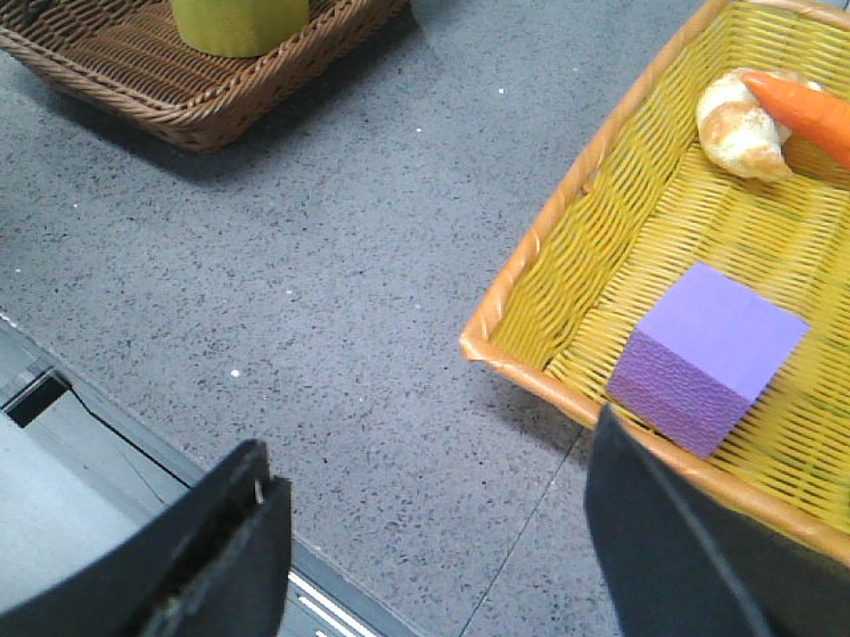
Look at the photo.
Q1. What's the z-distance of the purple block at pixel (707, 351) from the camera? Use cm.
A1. Approximately 30.2 cm.

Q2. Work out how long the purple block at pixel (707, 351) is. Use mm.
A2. Approximately 82 mm.

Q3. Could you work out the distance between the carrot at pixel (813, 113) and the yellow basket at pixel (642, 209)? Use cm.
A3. Approximately 11.8 cm.

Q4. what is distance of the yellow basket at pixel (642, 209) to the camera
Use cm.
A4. Approximately 43.3 cm.

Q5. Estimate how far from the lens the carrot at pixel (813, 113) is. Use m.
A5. Approximately 0.417 m.

